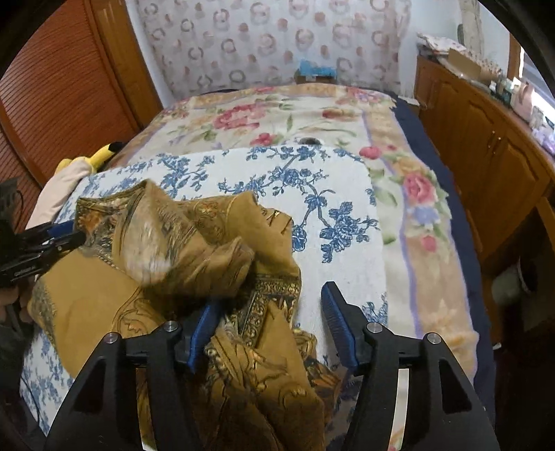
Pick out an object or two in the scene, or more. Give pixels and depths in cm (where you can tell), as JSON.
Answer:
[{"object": "yellow plush toy", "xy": [101, 154], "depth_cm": 63.0}, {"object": "slatted wooden door", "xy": [58, 90]}, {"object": "garment", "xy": [194, 249], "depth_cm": 9.3}]

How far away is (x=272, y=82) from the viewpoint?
1.554 metres

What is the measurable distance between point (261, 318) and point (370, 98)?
1180mm

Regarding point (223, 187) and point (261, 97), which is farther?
point (261, 97)

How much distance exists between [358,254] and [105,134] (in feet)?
4.266

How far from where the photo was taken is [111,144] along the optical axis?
65.7 cm

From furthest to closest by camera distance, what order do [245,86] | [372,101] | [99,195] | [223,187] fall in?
[245,86], [372,101], [99,195], [223,187]

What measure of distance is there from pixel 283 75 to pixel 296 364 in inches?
77.38

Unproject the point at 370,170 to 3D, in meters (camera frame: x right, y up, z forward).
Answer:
(0.282, 0.168, 0.554)

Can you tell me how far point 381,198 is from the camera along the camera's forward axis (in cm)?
49.2

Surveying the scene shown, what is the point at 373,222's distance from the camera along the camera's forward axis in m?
0.150

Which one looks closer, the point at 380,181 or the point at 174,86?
the point at 380,181

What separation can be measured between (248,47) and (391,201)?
1.723 meters

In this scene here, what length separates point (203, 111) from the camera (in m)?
1.002

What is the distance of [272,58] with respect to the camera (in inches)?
53.59

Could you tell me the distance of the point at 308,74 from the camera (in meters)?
1.331

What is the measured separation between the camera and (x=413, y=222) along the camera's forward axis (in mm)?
439

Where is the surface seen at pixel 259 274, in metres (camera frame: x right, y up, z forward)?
(-0.007, -0.025, 0.114)
